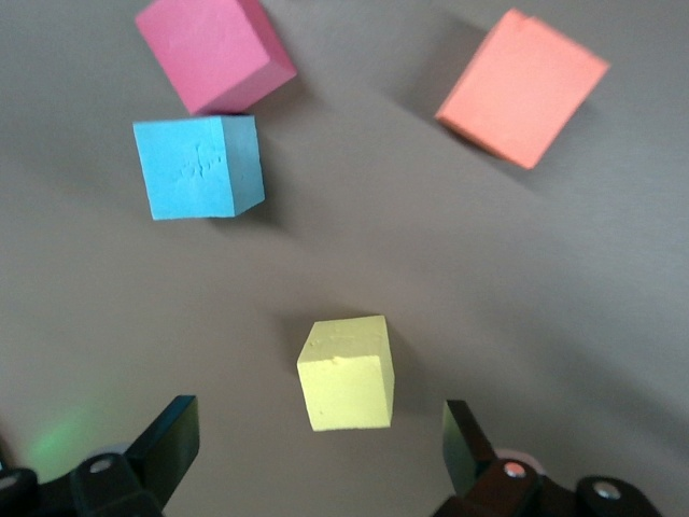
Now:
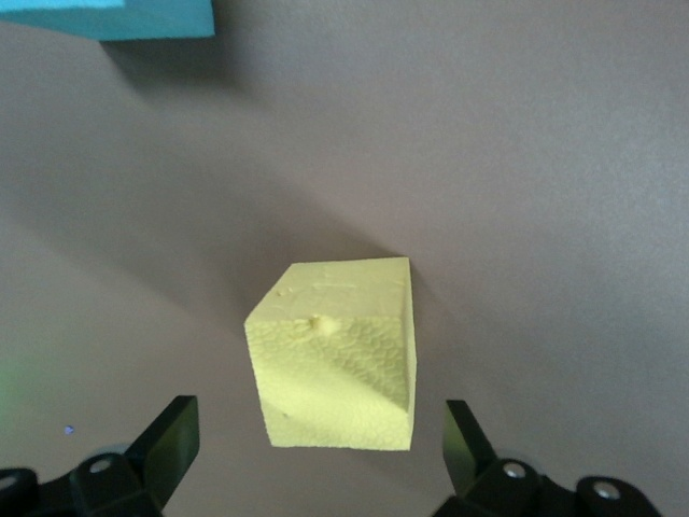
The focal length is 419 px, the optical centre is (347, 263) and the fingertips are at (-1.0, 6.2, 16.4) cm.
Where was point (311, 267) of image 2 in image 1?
[327, 324]
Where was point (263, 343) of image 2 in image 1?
[307, 373]
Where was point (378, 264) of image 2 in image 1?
[366, 321]
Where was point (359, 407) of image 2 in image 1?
[361, 405]
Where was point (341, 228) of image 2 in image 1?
[343, 301]
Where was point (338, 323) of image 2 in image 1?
[346, 360]
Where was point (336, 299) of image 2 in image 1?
[344, 346]
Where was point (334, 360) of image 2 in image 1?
[345, 380]
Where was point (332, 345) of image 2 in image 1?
[344, 372]
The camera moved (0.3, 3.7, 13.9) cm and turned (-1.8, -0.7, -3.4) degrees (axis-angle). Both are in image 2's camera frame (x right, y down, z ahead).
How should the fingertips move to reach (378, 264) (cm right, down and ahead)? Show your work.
Match in image 1: (366, 321)
Lens distortion: small
With the camera's turn undone = (366, 321) rotated by (1.8, 0.7, 3.4) degrees = (368, 309)
Disparity in y = 309 - 264 = 45 px
Pixels from centre = 309 - 263 = 46 px
Depth = (focal length × move down - pixels from centre × move ahead) / disparity = (419 × 3.7 - 46 × 13.9) / 45 = (1550.3 - 639.4) / 45 = 910.9 / 45 = 20.2 cm
Right of the camera = (x - centre x) × depth / focal length = (378 - 347) × 20.2 / 419 = 1.5 cm
Down from the camera = (y - centre y) × depth / focal length = (264 - 263) × 20.2 / 419 = 0.0 cm
Offset = (right, down, depth) - fingertips = (1.5, 0.0, 20.2) - (-1.0, 6.2, 16.4) = (2.5, -6.2, 3.8) cm
If I closed now, would that point be between the fingertips? no
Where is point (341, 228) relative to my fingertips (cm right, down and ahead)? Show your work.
Match in image 1: (343, 301)
Lens distortion: small
With the camera's turn undone = (343, 301) rotated by (1.8, 0.7, 3.4) degrees = (346, 288)
Disparity in y = 288 - 228 = 60 px
Pixels from centre = 288 - 263 = 25 px
Depth = (focal length × move down - pixels from centre × move ahead) / disparity = (419 × 3.7 - 25 × 13.9) / 60 = (1550.3 - 347.5) / 60 = 1202.8 / 60 = 20.0 cm
Right of the camera = (x - centre x) × depth / focal length = (341 - 347) × 20.0 / 419 = -0.3 cm
Down from the camera = (y - centre y) × depth / focal length = (228 - 263) × 20.0 / 419 = -1.7 cm
Offset = (right, down, depth) - fingertips = (-0.3, -1.7, 20.0) - (-1.0, 6.2, 16.4) = (0.7, -7.9, 3.6) cm
If I closed now, would that point be between the fingertips? no
